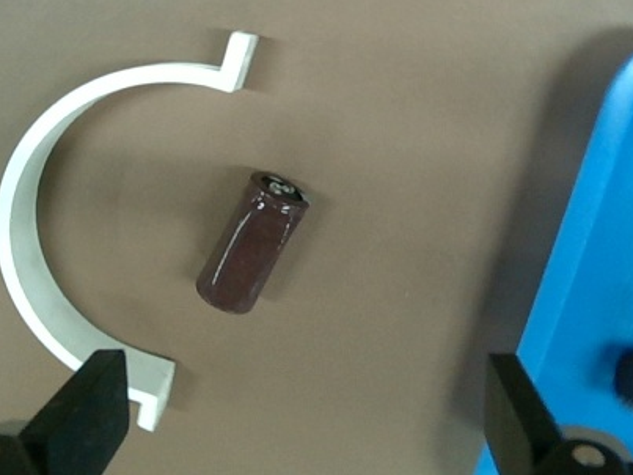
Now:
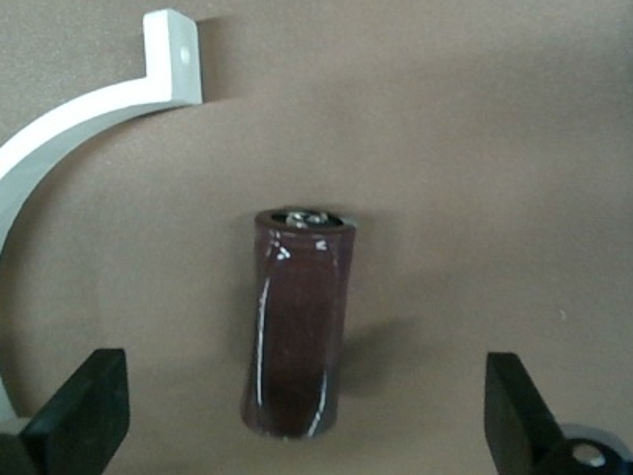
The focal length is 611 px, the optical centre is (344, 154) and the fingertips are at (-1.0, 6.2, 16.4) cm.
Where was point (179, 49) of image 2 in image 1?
[245, 59]
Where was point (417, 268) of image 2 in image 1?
[333, 237]
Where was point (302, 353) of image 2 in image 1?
[250, 266]
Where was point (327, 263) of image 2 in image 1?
[285, 220]
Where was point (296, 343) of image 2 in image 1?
[249, 259]
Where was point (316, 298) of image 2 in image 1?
[271, 237]
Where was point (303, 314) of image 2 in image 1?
[260, 244]
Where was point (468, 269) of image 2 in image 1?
[363, 249]
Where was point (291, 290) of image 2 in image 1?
[259, 228]
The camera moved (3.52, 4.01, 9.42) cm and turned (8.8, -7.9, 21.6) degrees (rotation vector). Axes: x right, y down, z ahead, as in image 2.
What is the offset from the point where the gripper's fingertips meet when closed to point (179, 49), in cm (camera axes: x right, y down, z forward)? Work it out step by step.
Match in image 1: (245, 59)
Lens distortion: small
Corrected for the turn = (245, 59) rotated by (-8.8, 7.9, -21.6) degrees = (319, 179)
Parallax in x = 319 − 179 = 140 px
Pixels from centre = 319 − 344 = -25 px
Depth = (focal length × move right − pixels from centre × move ahead) / parallax = (611 × 3.52 − (-25) × 9.42) / 140 = (2150.72 − (-235.5)) / 140 = 2386.22 / 140 = 17.0 cm
Right of the camera = (x − centre x) × depth / focal length = (179 − 344) × 17.0 / 611 = -4.6 cm
Down from the camera = (y − centre y) × depth / focal length = (49 − 154) × 17.0 / 611 = -2.9 cm
Offset = (right, down, depth) − fingertips = (-4.6, -2.9, 17.0) − (-1.0, 6.2, 16.4) = (-3.6, -9.1, 0.6) cm
Between the fingers? no
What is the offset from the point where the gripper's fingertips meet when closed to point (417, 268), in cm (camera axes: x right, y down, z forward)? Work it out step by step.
Match in image 1: (333, 237)
Lens distortion: small
Corrected for the turn = (333, 237) rotated by (-8.8, 7.9, -21.6) degrees = (468, 317)
Parallax in x = 468 − 417 = 51 px
Pixels from centre = 468 − 344 = 124 px
Depth = (focal length × move right − pixels from centre × move ahead) / parallax = (611 × 3.52 − 124 × 9.42) / 51 = (2150.72 − 1168.08) / 51 = 982.64 / 51 = 19.3 cm
Right of the camera = (x − centre x) × depth / focal length = (417 − 344) × 19.3 / 611 = 2.3 cm
Down from the camera = (y − centre y) × depth / focal length = (268 − 154) × 19.3 / 611 = 3.6 cm
Offset = (right, down, depth) − fingertips = (2.3, 3.6, 19.3) − (-1.0, 6.2, 16.4) = (3.3, -2.6, 2.9) cm
Between the fingers? no
